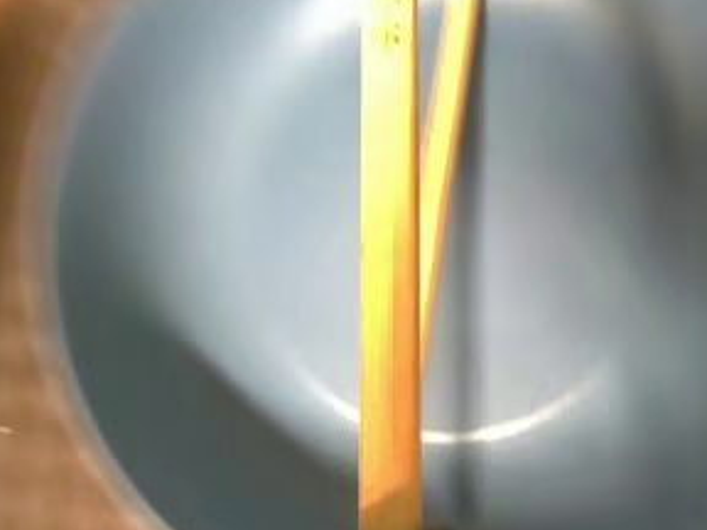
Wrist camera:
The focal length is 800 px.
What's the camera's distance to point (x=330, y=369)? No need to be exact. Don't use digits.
twenty-three centimetres

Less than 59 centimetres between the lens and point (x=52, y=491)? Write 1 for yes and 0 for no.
1

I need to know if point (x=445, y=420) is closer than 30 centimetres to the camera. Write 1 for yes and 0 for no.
1

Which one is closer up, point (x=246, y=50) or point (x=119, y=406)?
point (x=119, y=406)

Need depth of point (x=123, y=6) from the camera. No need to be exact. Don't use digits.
twenty-two centimetres

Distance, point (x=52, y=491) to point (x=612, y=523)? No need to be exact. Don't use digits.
seventeen centimetres

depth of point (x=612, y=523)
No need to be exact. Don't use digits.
eighteen centimetres

